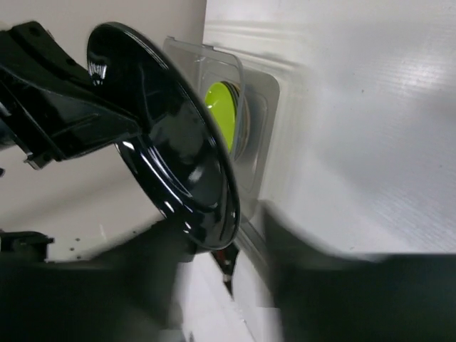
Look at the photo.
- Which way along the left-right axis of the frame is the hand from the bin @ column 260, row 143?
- Left
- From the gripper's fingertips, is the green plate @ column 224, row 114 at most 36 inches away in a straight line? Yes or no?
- Yes
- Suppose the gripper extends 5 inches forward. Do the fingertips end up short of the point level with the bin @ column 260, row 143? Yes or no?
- Yes
